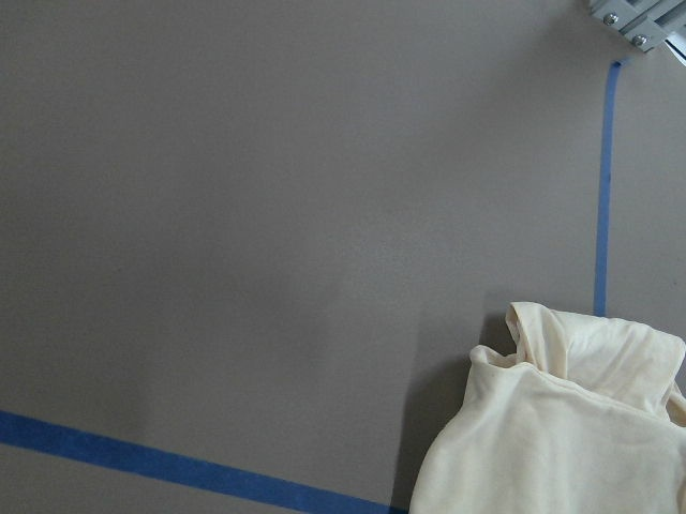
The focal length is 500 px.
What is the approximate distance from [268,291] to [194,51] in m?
0.12

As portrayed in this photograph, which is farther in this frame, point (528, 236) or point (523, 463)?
point (528, 236)

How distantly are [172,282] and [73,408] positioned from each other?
0.06m

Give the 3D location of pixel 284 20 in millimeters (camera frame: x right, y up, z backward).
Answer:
(-31, 127, -264)

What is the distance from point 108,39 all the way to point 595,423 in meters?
0.30

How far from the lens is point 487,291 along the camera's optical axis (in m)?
0.28

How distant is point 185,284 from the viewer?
0.21m

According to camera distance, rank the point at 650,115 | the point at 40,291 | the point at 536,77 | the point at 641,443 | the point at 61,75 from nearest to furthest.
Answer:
the point at 40,291 → the point at 61,75 → the point at 641,443 → the point at 536,77 → the point at 650,115

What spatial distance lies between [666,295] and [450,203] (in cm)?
18.2

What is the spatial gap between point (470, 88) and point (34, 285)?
0.26 meters

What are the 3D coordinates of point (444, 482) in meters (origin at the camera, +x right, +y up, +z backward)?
(0.045, -0.099, -0.221)

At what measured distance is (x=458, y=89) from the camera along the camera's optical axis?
30.5 centimetres

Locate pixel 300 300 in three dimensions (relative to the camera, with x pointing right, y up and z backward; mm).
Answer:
(-20, -18, -227)

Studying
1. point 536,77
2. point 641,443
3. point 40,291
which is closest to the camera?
point 40,291

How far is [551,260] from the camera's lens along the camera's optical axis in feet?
0.99

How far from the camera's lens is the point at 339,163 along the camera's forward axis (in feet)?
0.84

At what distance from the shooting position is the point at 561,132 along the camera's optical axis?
1.101 ft

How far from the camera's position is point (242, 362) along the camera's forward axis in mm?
208

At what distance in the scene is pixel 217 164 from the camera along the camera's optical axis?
8.95 inches

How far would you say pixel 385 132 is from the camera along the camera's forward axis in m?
0.27

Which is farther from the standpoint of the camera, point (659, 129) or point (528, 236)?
point (659, 129)

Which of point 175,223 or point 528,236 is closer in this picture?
point 175,223

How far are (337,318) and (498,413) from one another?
0.292 feet
